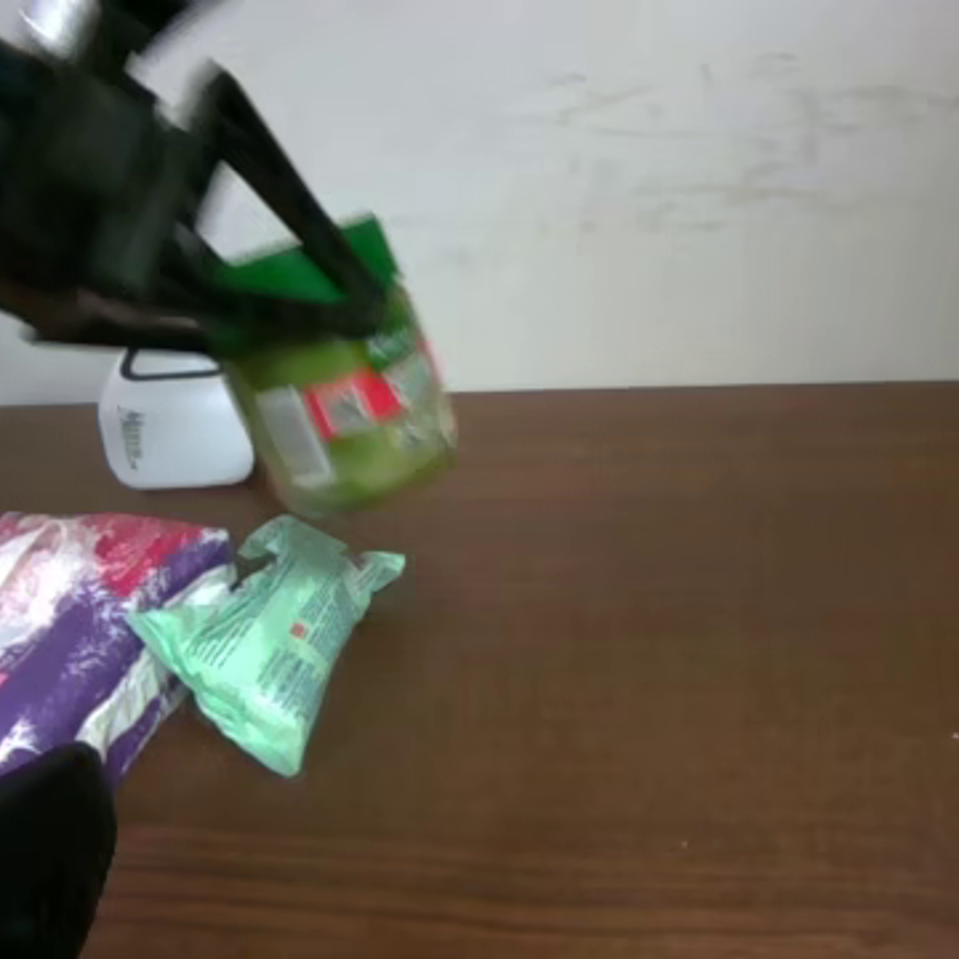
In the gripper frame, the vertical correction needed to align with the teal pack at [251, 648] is 12.6 cm down.
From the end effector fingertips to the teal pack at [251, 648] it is 26.1 cm.
